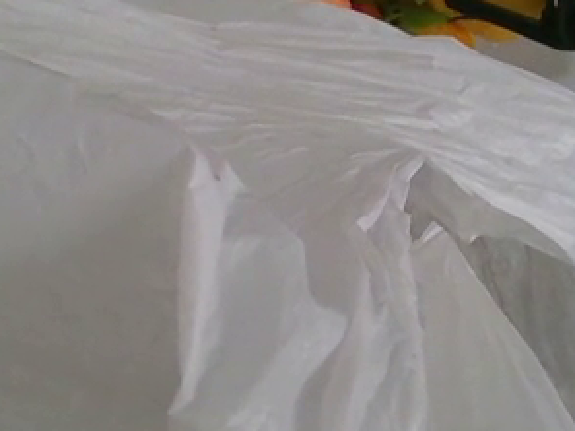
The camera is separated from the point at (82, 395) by 27.1 cm.
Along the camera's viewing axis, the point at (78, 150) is 23.7 cm out.
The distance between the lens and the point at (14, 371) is 26.5 cm.
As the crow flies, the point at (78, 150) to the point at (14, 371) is 8.6 cm.
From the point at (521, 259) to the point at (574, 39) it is 22.1 cm.
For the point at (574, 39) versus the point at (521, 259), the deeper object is the point at (521, 259).
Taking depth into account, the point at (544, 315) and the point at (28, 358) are 40.4 cm apart.
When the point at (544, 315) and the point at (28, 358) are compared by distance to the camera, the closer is the point at (28, 358).
